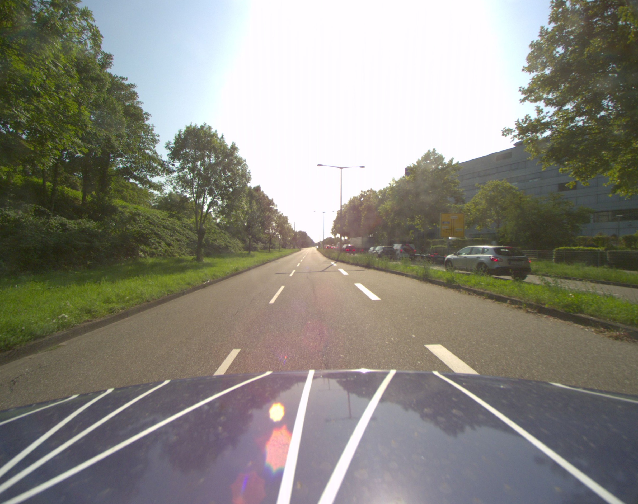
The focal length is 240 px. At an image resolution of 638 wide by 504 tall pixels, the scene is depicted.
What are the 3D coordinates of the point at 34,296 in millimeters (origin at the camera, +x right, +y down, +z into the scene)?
(-7667, 1201, 6245)

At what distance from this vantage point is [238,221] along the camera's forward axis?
20.6 meters

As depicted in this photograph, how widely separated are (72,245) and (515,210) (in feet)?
153

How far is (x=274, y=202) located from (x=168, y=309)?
2840 centimetres

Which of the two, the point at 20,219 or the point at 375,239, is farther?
the point at 375,239

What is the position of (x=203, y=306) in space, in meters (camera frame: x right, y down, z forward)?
(-3.37, 1.58, 6.91)

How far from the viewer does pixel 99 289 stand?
294 inches

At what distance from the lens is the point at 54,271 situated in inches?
370

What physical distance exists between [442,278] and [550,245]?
41867mm

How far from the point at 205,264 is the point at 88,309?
12695 millimetres

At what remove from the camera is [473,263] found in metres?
11.5

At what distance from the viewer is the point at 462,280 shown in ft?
29.7

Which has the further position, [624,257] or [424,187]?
[424,187]

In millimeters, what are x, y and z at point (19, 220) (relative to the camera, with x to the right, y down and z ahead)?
(-12953, -1342, 9955)

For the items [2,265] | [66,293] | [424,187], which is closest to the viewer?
[66,293]

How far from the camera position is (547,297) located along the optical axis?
592cm

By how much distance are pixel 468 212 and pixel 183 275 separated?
31113 millimetres

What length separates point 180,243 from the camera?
21.7m

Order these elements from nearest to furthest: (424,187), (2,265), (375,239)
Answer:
(2,265), (424,187), (375,239)

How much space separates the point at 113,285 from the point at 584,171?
2173 centimetres

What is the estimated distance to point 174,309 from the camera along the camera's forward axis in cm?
661

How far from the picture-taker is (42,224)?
36.5 ft
